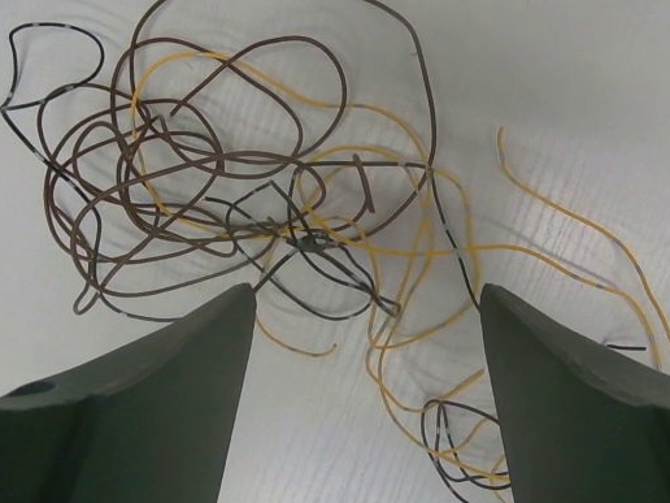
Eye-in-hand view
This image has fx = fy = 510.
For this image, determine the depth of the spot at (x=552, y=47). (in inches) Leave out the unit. 7.6
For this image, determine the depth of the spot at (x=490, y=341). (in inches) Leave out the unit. 5.5
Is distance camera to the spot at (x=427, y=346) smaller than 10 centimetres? no
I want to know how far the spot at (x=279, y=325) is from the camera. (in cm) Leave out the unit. 23.7
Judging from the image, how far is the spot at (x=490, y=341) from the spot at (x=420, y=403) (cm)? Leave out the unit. 9.9
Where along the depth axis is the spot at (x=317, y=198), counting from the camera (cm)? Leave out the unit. 22.3
